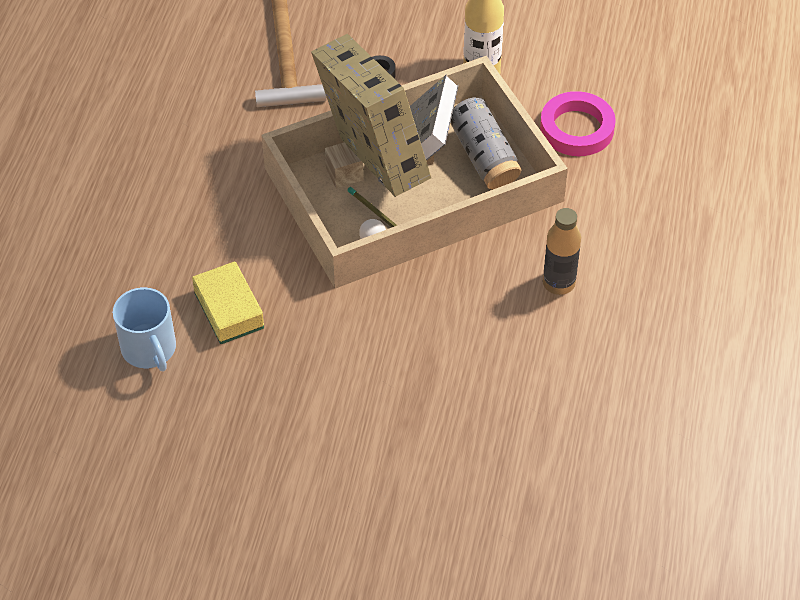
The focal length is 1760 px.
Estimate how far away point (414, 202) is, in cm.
264.5
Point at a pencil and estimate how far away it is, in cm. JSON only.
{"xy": [371, 207], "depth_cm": 262.8}
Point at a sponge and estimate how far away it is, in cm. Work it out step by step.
Location: (228, 302)
Endpoints: (212, 270), (245, 335)
Apparent size = √((245 - 212)² + (335 - 270)²) = 73 px
Real size ≈ 11.0 cm
Depth = focal length · real size / apparent size = 1760 · 11.0 / 73 = 265.2 cm
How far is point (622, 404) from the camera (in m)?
2.43
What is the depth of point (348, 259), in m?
2.51
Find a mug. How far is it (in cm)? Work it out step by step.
Location: (144, 328)
Endpoints: (137, 288), (151, 367)
Apparent size = √((151 - 137)² + (367 - 288)²) = 80 px
Real size ≈ 11.3 cm
Depth = focal length · real size / apparent size = 1760 · 11.3 / 80 = 248.6 cm
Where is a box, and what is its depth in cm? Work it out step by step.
Location: (372, 114)
Endpoints: (345, 35), (400, 193)
Apparent size = √((400 - 345)² + (193 - 35)²) = 167 px
Real size ≈ 25.1 cm
Depth = focal length · real size / apparent size = 1760 · 25.1 / 167 = 264.5 cm
